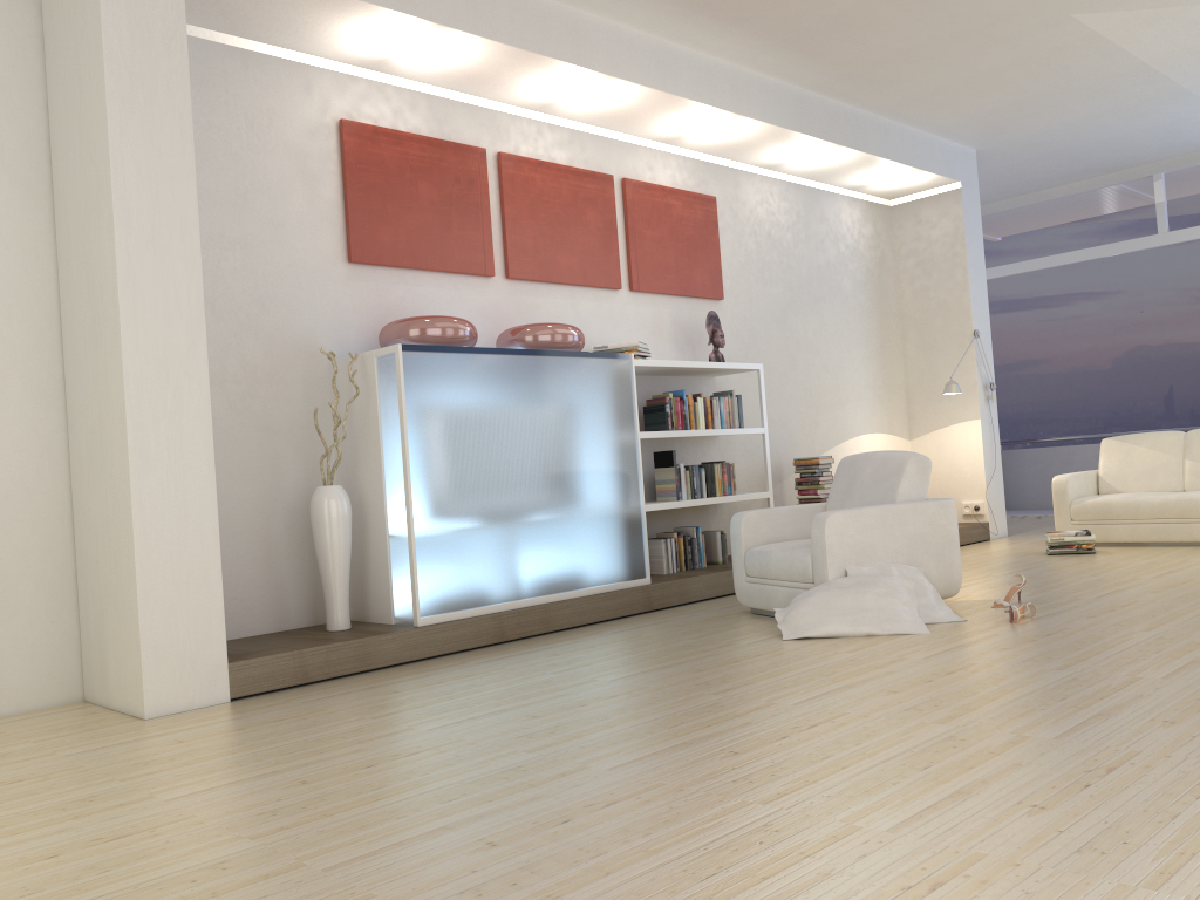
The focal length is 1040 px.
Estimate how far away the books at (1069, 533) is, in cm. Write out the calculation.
Opposite edges: (1047, 535), (1091, 532)
Actual size ≈ 33.1 cm
Size in pixels = √((1091 − 1047)² + (535 − 532)²) = 44 px
Depth = focal length × actual size / size in pixels = 1040 × 33.1 / 44 = 782.4 cm
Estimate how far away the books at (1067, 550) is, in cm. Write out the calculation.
Opposite edges: (1046, 551), (1095, 548)
Actual size ≈ 36.6 cm
Size in pixels = √((1095 − 1046)² + (551 − 548)²) = 49 px
Depth = focal length × actual size / size in pixels = 1040 × 36.6 / 49 = 776.8 cm
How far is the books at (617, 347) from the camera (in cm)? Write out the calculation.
Opposite edges: (592, 346), (649, 350)
Actual size ≈ 37.7 cm
Size in pixels = √((649 − 592)² + (350 − 346)²) = 57 px
Depth = focal length × actual size / size in pixels = 1040 × 37.7 / 57 = 687.9 cm
